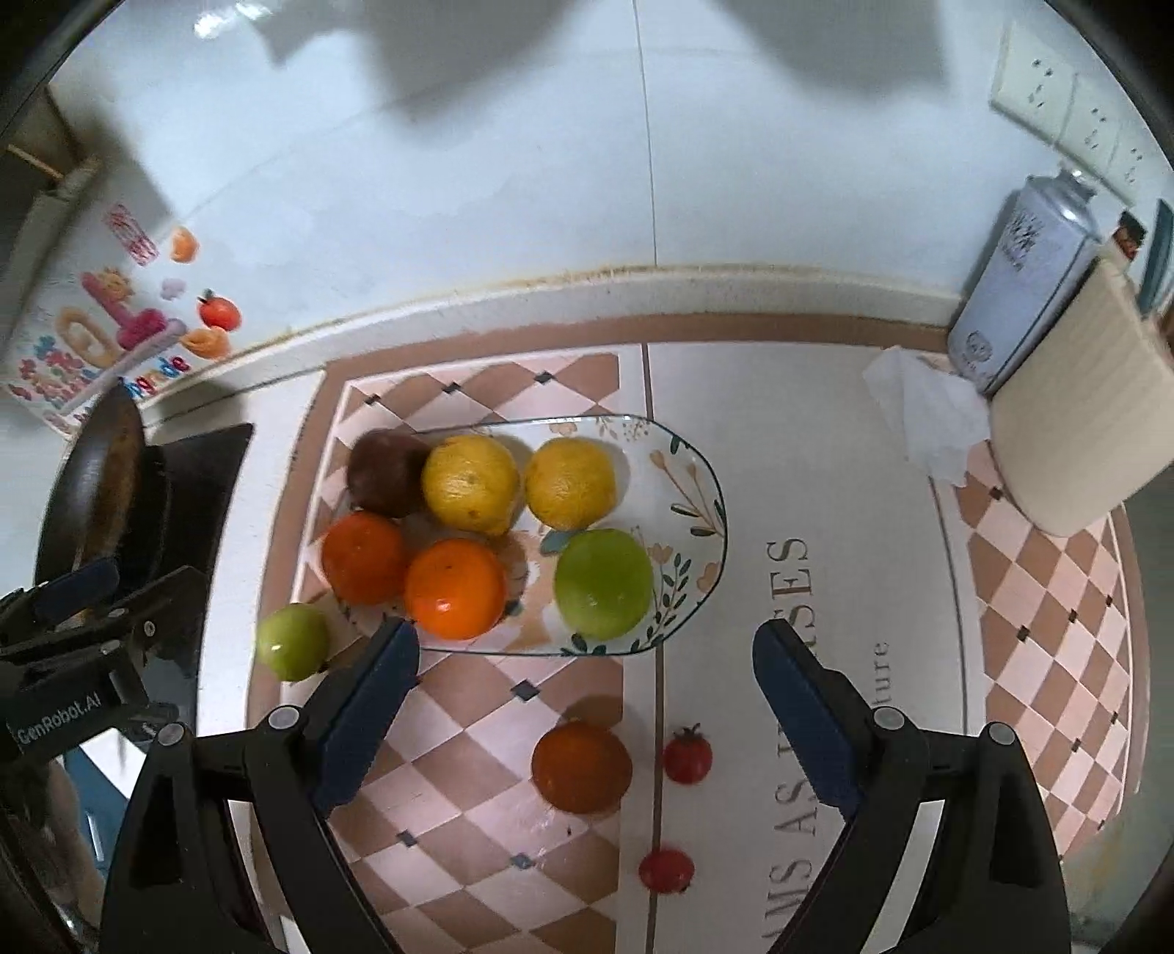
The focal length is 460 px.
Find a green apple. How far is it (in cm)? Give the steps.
Pixel: (604, 584)
Opposite edges: (600, 529), (607, 641)
Span in the image = √((607 - 600)² + (641 - 529)²) = 112 px
Real span ≈ 6.0 cm
Depth = focal length × real span / span in the image = 460 × 6.0 / 112 = 24.6 cm
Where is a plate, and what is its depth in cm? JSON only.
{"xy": [698, 470], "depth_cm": 27.9}
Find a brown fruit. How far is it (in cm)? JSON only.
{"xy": [386, 473], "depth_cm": 26.5}
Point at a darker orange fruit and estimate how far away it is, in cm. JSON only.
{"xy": [582, 764], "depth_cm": 20.1}
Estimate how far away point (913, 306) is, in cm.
31.9
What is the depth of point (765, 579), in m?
0.270
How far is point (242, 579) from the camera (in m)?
0.325
